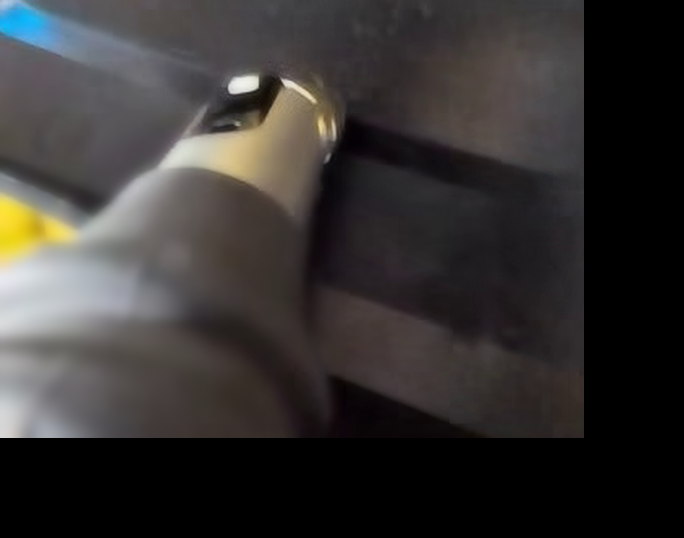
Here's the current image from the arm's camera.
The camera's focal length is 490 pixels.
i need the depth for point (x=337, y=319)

0.107 m

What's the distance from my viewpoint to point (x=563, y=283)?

0.107 m

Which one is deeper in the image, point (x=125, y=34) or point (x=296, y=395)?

point (x=125, y=34)

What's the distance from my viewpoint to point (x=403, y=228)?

0.111 m

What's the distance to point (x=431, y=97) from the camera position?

0.114 m

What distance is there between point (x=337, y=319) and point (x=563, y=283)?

0.052 m

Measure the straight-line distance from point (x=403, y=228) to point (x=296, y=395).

0.057 m

